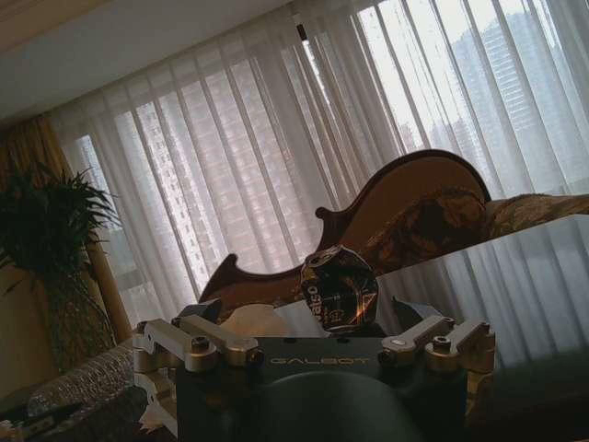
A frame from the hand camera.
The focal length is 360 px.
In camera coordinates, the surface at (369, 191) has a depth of 185.8 centimetres.
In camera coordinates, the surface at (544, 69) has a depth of 226.0 centimetres.
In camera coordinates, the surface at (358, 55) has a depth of 244.9 centimetres.
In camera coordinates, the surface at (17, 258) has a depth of 191.2 centimetres.
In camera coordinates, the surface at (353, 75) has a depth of 245.9 centimetres.
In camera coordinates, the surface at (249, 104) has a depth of 253.7 centimetres.
